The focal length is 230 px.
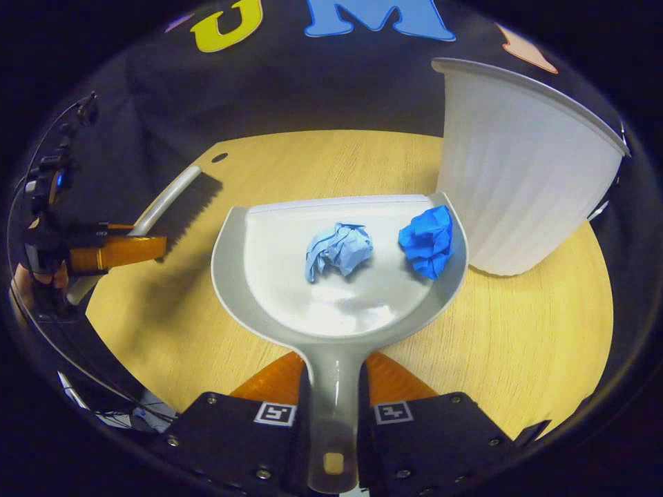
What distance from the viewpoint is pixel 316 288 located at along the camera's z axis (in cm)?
17.3

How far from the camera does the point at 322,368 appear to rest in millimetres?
111

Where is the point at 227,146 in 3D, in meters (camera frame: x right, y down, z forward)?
(-0.251, -0.280, 0.439)

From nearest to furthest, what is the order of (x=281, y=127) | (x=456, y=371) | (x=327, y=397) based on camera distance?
(x=327, y=397) < (x=456, y=371) < (x=281, y=127)

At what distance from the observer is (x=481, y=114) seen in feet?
0.263

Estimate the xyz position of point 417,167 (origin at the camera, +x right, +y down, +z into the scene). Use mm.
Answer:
(125, -135, 286)

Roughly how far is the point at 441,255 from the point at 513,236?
6.2 centimetres

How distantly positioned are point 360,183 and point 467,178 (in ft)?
0.536

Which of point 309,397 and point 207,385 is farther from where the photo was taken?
point 207,385

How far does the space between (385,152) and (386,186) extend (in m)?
0.101

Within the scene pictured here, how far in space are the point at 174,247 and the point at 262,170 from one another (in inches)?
7.64

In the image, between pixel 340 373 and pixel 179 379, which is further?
pixel 179 379

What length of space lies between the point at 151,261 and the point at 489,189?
15.96 inches

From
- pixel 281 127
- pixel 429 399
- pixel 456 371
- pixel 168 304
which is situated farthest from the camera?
pixel 281 127

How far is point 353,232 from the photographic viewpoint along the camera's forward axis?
17.6 cm

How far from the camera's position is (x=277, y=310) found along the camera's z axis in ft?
0.545

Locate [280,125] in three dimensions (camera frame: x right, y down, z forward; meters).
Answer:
(-0.114, -0.312, 0.415)

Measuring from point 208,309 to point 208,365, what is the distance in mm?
67

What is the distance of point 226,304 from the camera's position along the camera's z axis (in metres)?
0.136

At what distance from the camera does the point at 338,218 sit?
0.646 ft

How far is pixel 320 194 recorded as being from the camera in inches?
10.73

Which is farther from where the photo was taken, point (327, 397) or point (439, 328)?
point (439, 328)

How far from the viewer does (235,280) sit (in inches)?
6.52
